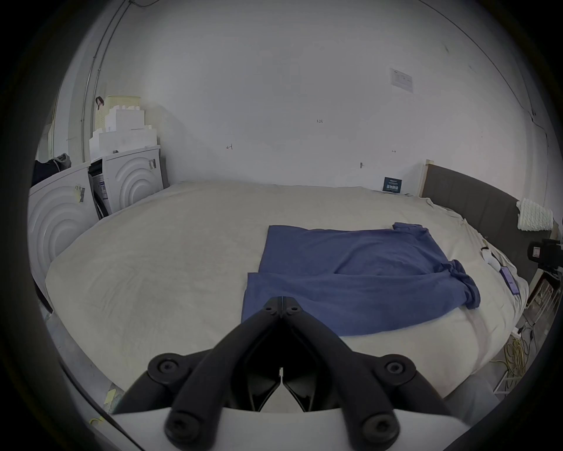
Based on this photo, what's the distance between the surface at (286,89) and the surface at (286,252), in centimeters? approx 110.8 centimeters
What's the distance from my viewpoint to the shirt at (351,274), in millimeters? Close to 351 millimeters.
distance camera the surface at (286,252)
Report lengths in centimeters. Approximately 41.6 centimeters.
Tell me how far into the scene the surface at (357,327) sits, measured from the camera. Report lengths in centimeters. Somewhere near 23.0 centimeters.
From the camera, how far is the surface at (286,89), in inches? I'd say 35.1 inches.
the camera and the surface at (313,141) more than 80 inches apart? No.
